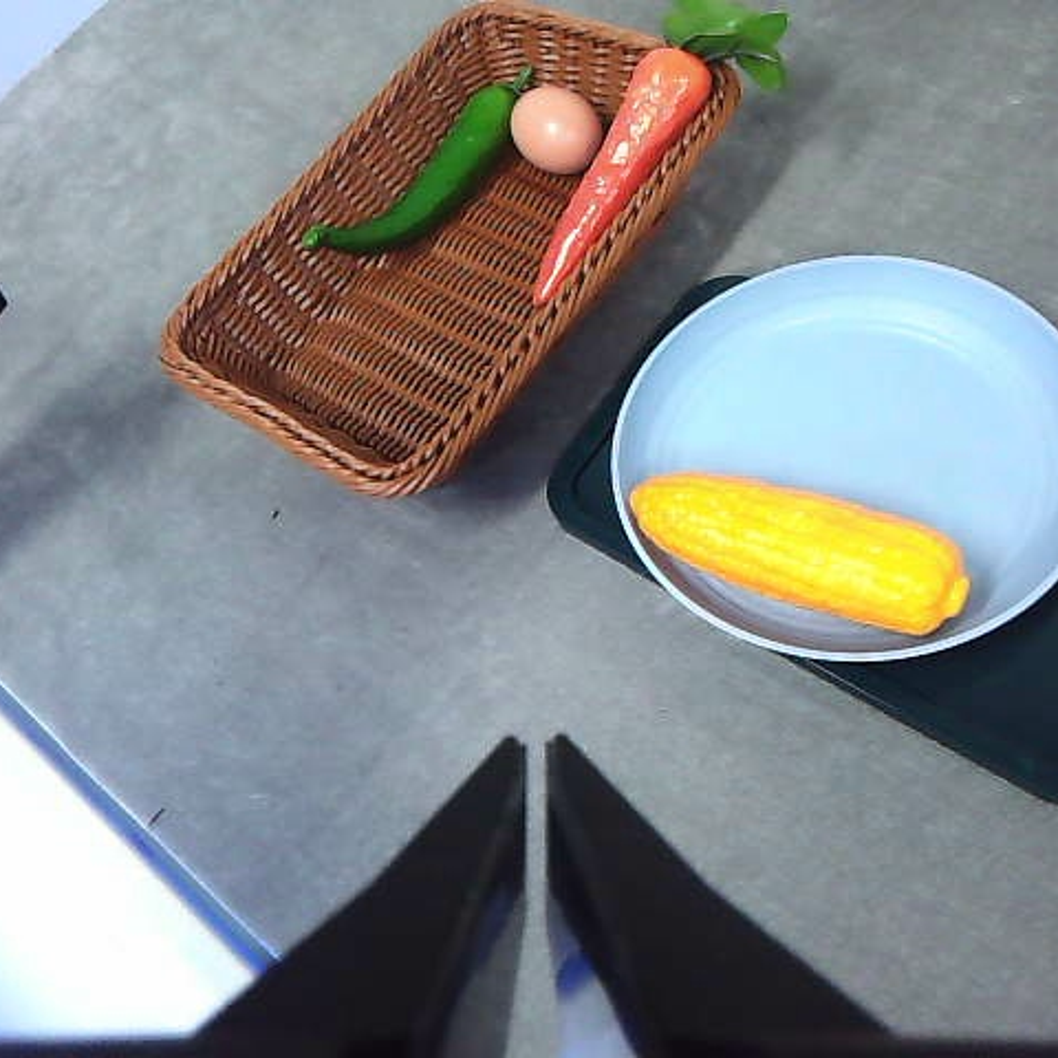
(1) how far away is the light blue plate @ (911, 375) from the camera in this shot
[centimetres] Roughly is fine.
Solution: About 46 cm.
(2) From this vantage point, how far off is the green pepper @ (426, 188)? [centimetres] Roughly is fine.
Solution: About 56 cm.
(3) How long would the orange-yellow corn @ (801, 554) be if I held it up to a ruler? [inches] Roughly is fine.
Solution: About 5 in.
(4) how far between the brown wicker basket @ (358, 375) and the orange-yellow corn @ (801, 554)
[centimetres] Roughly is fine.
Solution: About 27 cm.
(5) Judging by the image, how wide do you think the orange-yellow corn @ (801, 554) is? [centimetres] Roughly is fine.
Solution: About 4 cm.
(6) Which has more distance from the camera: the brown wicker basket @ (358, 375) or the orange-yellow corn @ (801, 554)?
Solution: The brown wicker basket.
